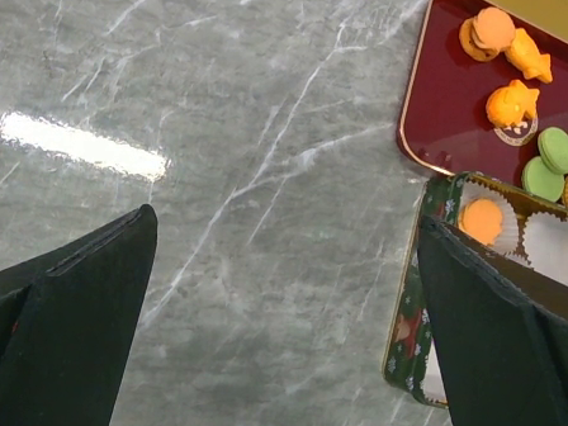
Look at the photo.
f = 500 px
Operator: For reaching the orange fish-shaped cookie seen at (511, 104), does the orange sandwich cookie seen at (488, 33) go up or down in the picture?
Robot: down
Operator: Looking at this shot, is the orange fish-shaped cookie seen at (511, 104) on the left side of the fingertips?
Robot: nope
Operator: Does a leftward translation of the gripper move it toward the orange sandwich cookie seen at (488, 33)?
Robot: nope
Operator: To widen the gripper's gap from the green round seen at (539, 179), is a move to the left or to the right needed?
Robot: left
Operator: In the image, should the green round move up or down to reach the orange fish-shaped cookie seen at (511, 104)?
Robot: up
